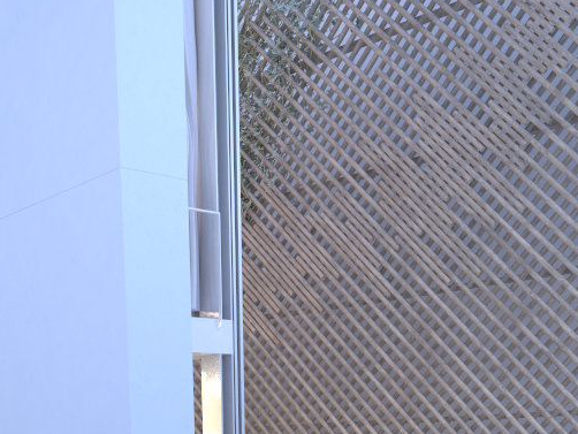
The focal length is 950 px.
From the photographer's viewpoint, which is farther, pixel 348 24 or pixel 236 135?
pixel 348 24

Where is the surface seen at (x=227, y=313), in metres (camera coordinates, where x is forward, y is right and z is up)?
(5.02, -0.30, -0.45)

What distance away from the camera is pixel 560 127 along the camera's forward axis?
19.9 feet

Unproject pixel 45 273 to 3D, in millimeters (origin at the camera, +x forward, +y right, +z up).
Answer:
(2503, -607, -120)

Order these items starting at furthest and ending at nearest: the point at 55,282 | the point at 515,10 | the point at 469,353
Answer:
the point at 515,10
the point at 469,353
the point at 55,282

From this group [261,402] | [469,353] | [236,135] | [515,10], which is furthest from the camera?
[261,402]

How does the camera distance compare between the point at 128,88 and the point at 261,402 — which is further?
the point at 261,402

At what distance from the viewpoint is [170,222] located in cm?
238

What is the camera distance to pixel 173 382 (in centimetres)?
229

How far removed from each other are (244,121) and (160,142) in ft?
16.7

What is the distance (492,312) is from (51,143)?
157 inches

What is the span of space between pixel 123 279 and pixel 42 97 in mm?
556

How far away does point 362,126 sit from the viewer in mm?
8560

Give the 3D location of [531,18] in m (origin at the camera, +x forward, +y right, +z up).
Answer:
(6.30, 1.30, 0.96)

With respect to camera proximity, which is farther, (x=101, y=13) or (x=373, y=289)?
(x=373, y=289)

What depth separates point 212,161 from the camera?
201 inches

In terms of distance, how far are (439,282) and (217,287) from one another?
5.93 feet

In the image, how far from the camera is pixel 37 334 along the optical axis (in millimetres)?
2510

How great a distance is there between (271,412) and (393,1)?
2.58m

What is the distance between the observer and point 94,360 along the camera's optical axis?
2312mm

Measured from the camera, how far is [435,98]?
6595 mm

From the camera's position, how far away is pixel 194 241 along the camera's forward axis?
5033 mm

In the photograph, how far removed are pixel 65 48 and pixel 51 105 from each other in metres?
0.12
